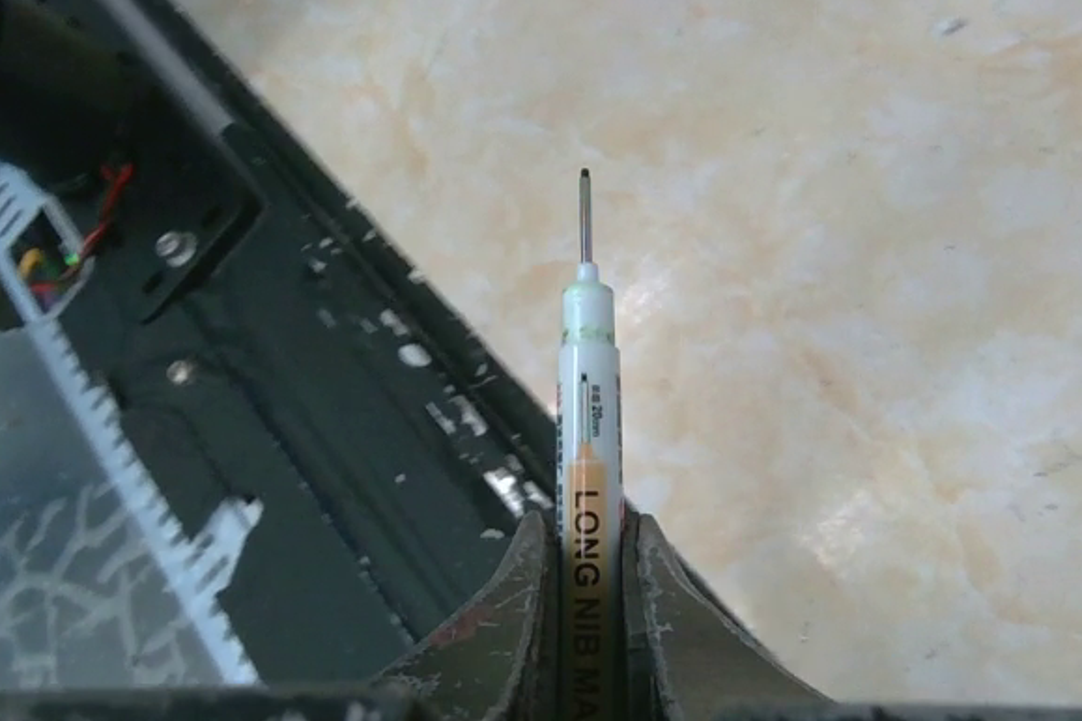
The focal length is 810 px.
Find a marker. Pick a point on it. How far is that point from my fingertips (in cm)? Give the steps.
Where the fingertips would meet: at (601, 532), depth ≈ 14.9 cm
Marker: at (591, 363), depth ≈ 13.8 cm
Forward = object depth − fingertip depth = 13.8 − 14.9 = -1.1 cm
Right of the fingertips ≈ -0.1 cm
Down from the fingertips ≈ -3.0 cm
Distance = √(forward² + right² + down²) = √((-1.1)² + (-0.1)² + (-3.0)²) = 3.2 cm
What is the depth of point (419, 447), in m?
0.268
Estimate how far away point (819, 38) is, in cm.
24.7
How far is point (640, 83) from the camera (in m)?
0.267
